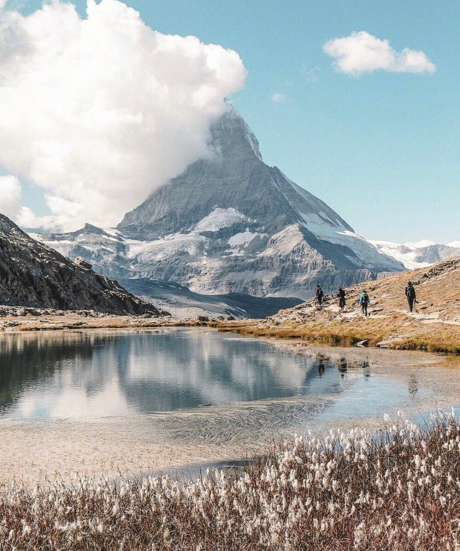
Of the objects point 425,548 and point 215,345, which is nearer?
point 425,548

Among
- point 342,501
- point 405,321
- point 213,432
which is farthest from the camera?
point 405,321

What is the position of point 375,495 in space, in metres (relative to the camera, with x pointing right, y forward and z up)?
(3.02, 10.59, -4.57)

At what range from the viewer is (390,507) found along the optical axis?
10023mm

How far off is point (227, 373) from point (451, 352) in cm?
1900

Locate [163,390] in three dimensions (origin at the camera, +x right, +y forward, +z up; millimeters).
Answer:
(-3810, 29453, -6612)

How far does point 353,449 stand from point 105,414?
13366 mm

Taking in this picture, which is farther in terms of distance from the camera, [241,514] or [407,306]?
[407,306]

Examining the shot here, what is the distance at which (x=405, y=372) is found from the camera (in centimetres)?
3241

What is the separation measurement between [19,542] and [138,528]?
6.67 feet

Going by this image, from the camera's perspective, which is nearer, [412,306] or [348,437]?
[348,437]

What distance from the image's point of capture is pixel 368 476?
38.2 ft

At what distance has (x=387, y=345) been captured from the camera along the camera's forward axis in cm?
4869

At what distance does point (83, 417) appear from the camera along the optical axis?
22.2 metres

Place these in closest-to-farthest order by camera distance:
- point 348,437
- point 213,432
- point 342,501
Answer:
1. point 342,501
2. point 348,437
3. point 213,432

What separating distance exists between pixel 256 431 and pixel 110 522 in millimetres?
9951

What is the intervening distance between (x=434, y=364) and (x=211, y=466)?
25226 millimetres

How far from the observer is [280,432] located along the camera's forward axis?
18.4 meters

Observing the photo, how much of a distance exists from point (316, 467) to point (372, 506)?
134 cm

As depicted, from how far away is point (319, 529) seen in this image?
8898mm

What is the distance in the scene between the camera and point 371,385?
2827cm

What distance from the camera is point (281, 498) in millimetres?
10109

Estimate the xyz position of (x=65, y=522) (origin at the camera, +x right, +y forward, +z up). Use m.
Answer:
(-3.05, 9.46, -4.58)
